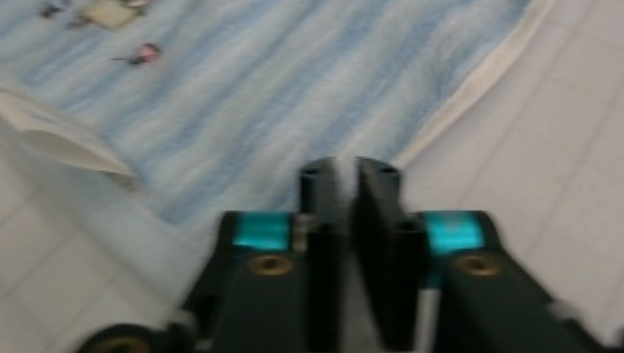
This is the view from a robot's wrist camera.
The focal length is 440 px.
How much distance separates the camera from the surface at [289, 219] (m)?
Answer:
0.083 meters.
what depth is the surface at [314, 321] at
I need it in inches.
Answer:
The camera is 3.1 inches from the surface at [314, 321].
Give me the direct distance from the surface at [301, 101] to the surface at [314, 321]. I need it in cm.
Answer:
7.4 centimeters
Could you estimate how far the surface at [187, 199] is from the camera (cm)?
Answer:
It's roughly 11.8 centimeters from the lens.
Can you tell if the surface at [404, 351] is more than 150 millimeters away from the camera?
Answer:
no
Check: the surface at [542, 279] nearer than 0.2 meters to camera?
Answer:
yes
